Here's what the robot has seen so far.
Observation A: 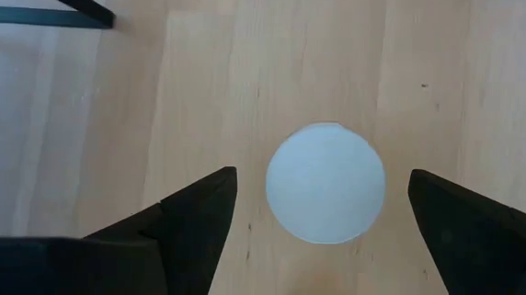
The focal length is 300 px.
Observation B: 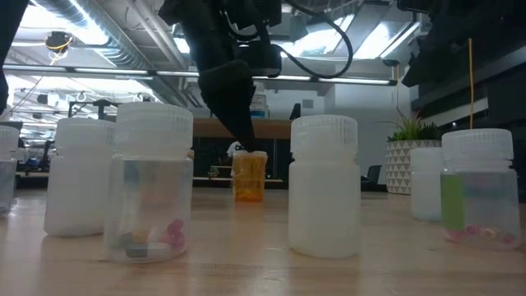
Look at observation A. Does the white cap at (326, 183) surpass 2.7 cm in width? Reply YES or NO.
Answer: YES
